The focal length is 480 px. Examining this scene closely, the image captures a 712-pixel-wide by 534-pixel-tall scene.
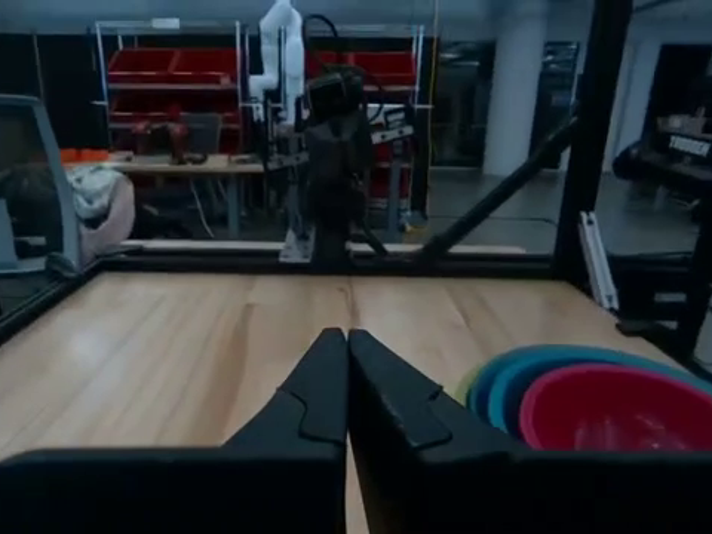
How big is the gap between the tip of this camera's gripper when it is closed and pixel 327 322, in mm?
475

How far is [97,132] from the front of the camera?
142.90 inches

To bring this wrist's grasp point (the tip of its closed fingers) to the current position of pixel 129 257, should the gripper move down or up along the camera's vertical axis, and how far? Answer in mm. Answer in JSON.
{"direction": "up", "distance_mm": 36}

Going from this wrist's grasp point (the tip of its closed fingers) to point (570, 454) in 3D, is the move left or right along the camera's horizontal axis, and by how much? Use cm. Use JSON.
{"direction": "right", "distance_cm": 1.6}

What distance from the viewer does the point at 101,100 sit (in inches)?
141.25

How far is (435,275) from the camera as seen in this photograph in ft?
2.46

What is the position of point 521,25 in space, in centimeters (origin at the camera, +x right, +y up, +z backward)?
(155.8, 228.8, -470.3)

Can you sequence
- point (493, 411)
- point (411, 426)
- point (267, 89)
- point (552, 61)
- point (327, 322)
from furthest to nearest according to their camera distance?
point (552, 61) → point (267, 89) → point (327, 322) → point (493, 411) → point (411, 426)

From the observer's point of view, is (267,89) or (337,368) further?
(267,89)

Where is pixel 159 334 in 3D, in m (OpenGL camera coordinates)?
(-0.225, -0.077, -0.531)

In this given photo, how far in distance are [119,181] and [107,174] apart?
54 millimetres

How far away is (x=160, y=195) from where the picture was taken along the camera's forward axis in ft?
9.94

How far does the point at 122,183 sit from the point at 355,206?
4.827ft

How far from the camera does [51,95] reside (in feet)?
11.67

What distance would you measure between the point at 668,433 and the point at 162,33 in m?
4.18

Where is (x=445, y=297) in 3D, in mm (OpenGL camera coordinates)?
(122, -42, -678)

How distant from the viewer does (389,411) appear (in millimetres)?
70

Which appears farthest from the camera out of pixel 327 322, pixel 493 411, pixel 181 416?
pixel 327 322

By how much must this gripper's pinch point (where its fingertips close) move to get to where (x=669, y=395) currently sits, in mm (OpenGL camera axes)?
(183, -55, -185)

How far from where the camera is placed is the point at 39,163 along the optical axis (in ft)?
5.26

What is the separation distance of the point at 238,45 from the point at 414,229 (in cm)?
188.8

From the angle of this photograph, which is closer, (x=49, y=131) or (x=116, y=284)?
(x=116, y=284)

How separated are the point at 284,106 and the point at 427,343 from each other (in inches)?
83.40

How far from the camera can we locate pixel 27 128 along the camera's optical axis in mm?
1560

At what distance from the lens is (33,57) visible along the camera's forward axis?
11.658 ft

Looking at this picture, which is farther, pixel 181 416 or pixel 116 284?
pixel 116 284

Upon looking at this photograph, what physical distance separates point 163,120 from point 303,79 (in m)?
1.58
